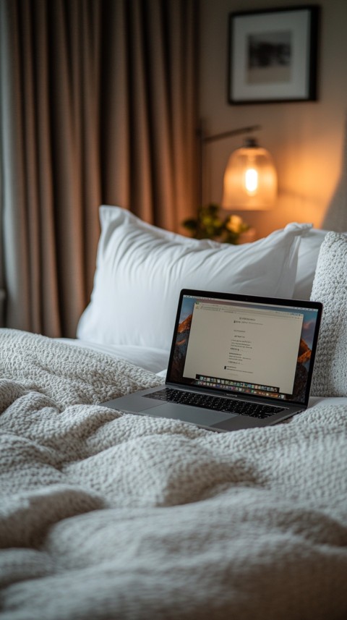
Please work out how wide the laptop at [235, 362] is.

About 0.33 metres

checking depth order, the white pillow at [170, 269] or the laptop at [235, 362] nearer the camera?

The laptop

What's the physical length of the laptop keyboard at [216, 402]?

About 0.30 metres

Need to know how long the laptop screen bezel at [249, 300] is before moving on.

About 0.33 metres

